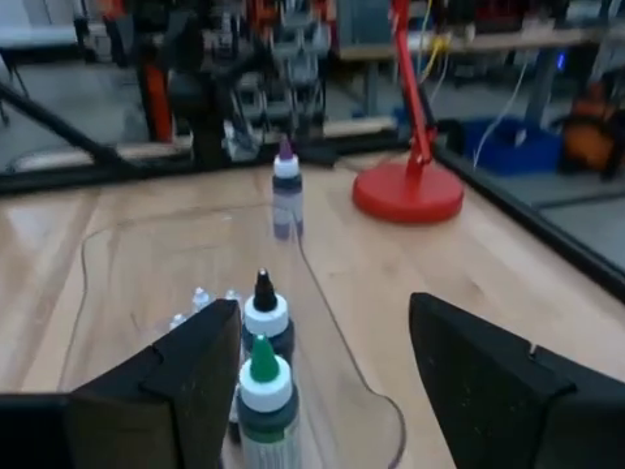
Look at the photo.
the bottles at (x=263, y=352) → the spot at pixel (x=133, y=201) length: 19.0 inches
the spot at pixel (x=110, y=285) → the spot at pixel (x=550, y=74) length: 101.7 inches
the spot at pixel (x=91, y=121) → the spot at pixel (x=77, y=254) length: 95.7 inches
